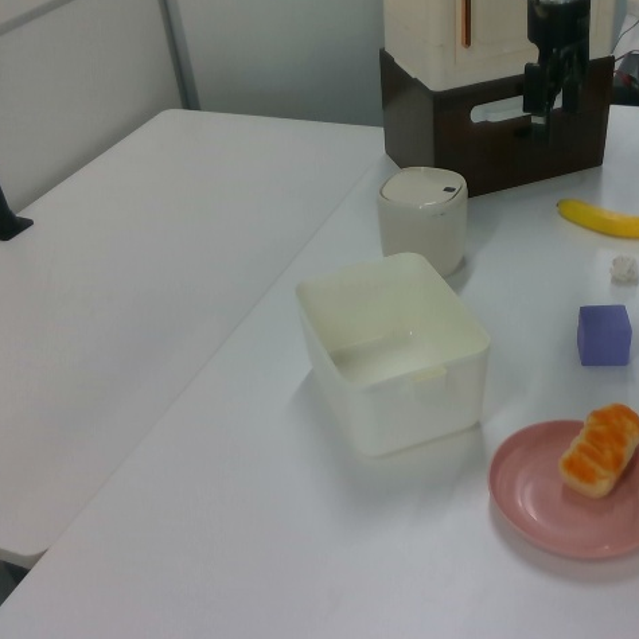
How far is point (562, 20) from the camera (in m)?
0.967
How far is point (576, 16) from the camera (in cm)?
96.7
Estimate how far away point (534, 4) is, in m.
0.989
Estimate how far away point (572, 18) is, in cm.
96.7
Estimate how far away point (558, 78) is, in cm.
101.2
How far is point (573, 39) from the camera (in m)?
0.982
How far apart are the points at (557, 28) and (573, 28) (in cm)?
1.9
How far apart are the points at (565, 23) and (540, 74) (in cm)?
6.4
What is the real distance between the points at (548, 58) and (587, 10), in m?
0.069
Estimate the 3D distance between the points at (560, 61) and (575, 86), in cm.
8.3
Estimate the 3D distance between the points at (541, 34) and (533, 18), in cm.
2.1
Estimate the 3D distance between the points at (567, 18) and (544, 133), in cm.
14.3
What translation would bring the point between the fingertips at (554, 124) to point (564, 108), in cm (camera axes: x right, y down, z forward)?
1.9, -2.8, 2.7
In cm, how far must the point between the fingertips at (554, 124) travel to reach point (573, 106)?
4.4
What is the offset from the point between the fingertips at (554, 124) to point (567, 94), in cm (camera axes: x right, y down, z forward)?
1.9, -4.3, 1.4
